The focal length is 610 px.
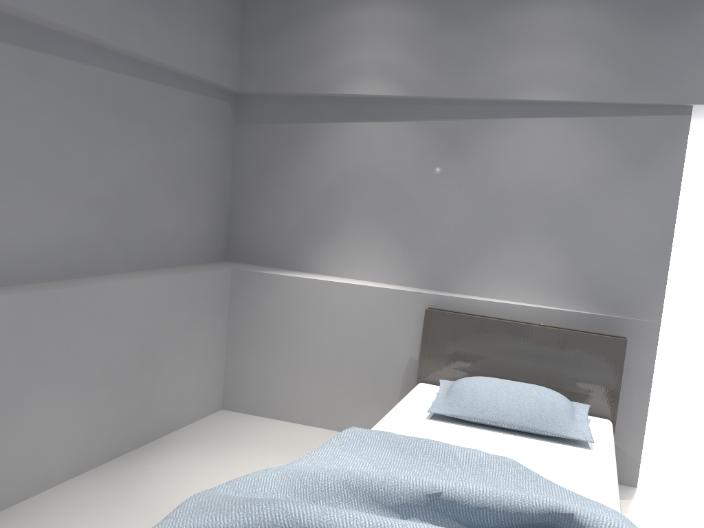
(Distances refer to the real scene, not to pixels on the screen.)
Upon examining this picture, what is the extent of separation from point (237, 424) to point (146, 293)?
1024mm

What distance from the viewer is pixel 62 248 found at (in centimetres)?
281

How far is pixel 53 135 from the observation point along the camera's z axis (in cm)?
269

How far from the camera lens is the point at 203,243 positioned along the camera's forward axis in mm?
3829

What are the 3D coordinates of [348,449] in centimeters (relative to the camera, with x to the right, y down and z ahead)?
(-1, 69, 228)

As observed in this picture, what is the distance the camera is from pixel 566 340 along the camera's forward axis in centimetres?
311

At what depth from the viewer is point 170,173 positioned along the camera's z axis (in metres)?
3.46

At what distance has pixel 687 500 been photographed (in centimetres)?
315

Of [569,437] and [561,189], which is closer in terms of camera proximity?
[569,437]

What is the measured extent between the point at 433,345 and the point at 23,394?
200 centimetres

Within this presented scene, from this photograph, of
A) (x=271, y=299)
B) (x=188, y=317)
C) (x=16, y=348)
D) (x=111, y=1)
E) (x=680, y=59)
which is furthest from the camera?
(x=271, y=299)

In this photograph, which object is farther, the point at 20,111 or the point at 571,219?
the point at 571,219

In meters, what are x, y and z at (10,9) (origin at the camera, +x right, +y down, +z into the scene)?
(-1.32, -0.98, 2.35)

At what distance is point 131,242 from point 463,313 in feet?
6.00

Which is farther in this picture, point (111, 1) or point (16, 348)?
point (111, 1)

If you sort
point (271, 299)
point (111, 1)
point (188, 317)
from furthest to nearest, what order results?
1. point (271, 299)
2. point (188, 317)
3. point (111, 1)

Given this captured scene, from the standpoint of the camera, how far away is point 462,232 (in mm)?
3494

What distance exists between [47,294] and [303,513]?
1615 mm

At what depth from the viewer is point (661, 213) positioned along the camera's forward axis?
3.11 meters

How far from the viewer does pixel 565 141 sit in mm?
3257

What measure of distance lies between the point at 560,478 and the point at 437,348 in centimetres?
117

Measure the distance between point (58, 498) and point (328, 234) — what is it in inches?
79.2

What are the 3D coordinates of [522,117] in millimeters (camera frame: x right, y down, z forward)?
(929, -801, 3328)
